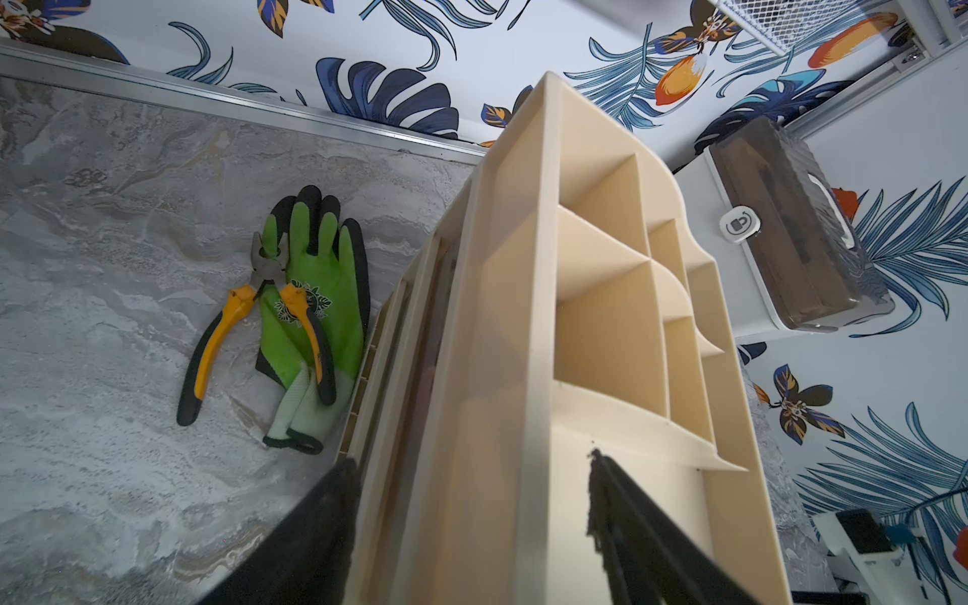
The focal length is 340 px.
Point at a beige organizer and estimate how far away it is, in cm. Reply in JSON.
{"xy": [552, 341], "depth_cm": 9.2}
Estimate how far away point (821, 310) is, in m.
0.479
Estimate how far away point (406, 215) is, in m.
0.418
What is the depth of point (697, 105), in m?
0.576
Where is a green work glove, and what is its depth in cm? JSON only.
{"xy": [327, 255], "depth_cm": 34.1}
